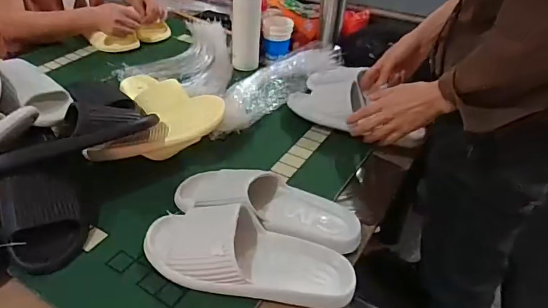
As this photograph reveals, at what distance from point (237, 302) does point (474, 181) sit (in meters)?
0.45

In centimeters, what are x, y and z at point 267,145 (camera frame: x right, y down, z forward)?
(-1.5, -1.7, 80.8)

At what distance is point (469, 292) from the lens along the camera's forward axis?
0.86 m

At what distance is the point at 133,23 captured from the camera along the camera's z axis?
105.4 centimetres

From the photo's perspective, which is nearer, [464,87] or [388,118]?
[464,87]

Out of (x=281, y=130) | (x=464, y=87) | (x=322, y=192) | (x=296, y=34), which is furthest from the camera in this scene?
(x=296, y=34)

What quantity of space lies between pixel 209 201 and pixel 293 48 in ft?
2.06

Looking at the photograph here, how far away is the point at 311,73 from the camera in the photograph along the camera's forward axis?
1021mm

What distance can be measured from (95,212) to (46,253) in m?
0.11

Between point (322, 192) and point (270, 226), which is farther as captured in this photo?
point (322, 192)

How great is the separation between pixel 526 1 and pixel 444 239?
1.449ft

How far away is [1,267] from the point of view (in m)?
0.53

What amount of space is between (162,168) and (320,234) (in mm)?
291

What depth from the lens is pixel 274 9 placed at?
3.740ft

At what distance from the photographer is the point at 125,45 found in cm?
108.7

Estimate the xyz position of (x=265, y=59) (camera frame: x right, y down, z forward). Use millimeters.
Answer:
(-25, -245, 1111)

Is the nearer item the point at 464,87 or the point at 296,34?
the point at 464,87

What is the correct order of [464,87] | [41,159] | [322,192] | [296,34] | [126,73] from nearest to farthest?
[41,159]
[464,87]
[322,192]
[126,73]
[296,34]

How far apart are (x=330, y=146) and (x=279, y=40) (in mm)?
380

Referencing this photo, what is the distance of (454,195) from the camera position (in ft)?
2.54

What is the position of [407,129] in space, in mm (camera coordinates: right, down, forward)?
(217, -40, 735)

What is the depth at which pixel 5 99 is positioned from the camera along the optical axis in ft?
1.98

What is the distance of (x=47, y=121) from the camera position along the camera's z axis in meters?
0.62
